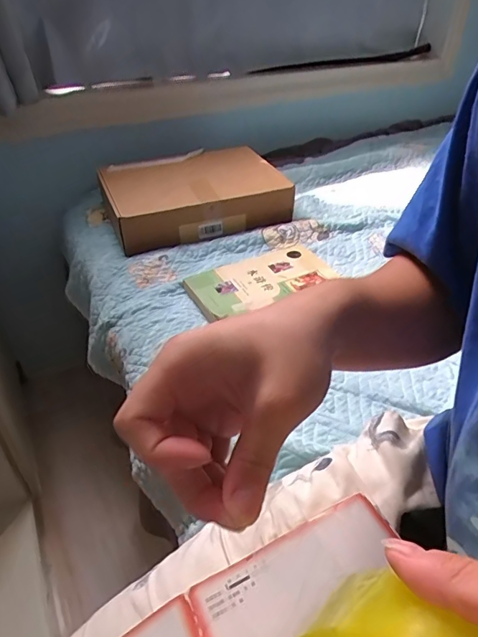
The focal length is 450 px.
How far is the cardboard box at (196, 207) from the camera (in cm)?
97.5
